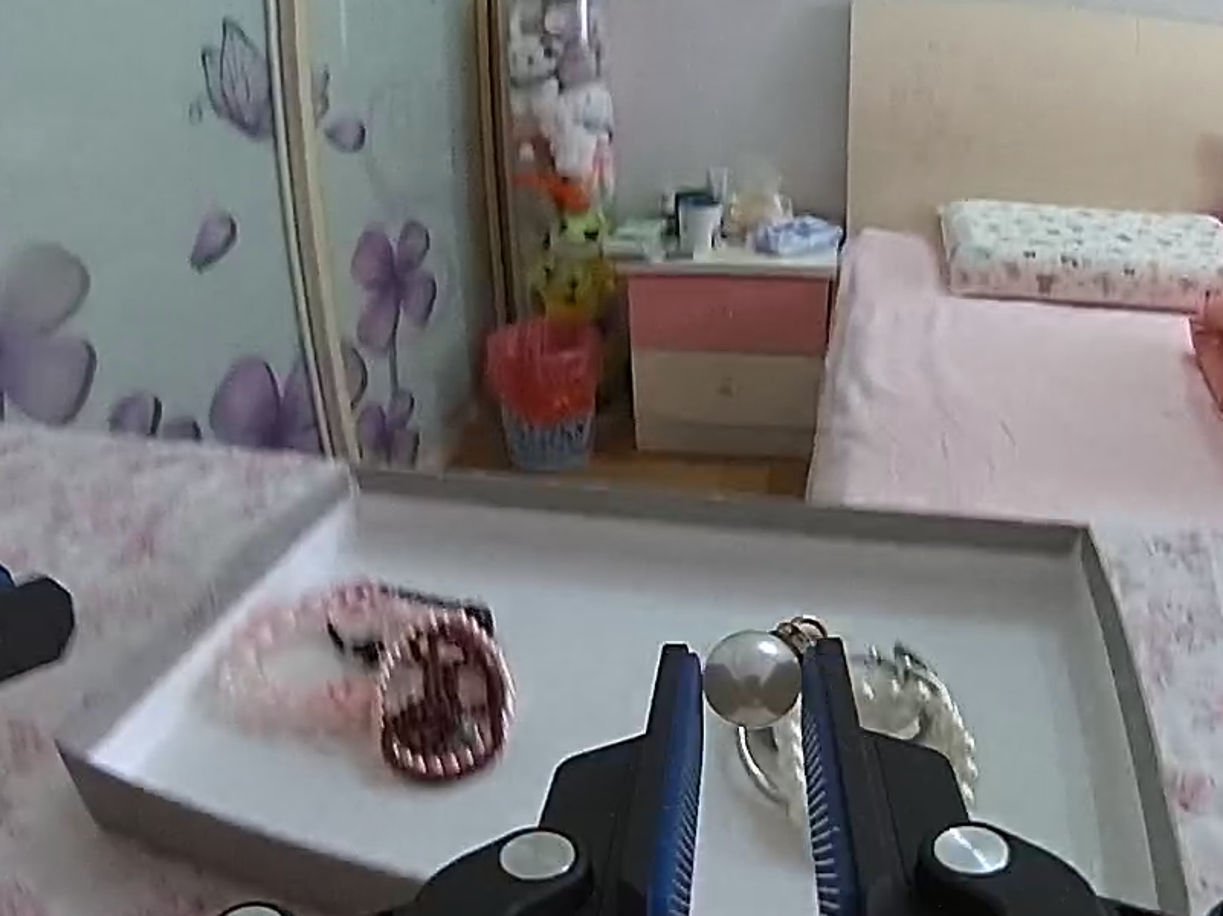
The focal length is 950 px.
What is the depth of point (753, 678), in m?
0.119
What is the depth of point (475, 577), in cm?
38.1
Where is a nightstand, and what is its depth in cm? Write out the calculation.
Location: (733, 330)
Edges: (720, 453), (729, 247)
Size in the image = √((729 - 720)² + (453 - 247)²) = 206 px
Physical size ≈ 46.1 cm
Depth = focal length × physical size / size in the image = 950 × 46.1 / 206 = 212.6 cm
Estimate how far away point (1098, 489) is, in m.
1.086
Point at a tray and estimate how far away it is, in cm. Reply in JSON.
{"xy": [588, 577], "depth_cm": 38.1}
